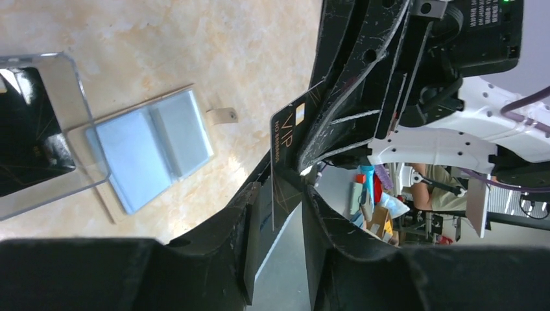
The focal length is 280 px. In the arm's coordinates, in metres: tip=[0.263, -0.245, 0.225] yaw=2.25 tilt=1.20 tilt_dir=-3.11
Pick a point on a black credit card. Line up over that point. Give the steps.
Black credit card: pixel (292, 119)
Spot straight below the gripper: (94, 171)
Error right in the image ≈ 0.014 m
Error up in the image ≈ 0.039 m
Image right, in the arm's axes = (cos(yaw), sin(yaw)) = (cos(2.25), sin(2.25)) = (-0.628, 0.778)
Image up, in the arm's axes = (-sin(yaw), cos(yaw)) = (-0.778, -0.628)
Move = error right × image right + error up × image up = 0.014 × (-0.628, 0.778) + 0.039 × (-0.778, -0.628) = (-0.039, -0.014) m
New position = tip + move = (0.263, -0.245) + (-0.039, -0.014) = (0.224, -0.259) m
Length of the move = √((-0.039)² + (-0.014)²) = 0.041 m
Lined up to begin with (within 0.02 m)? 0.041 ≥ 0.02, so no
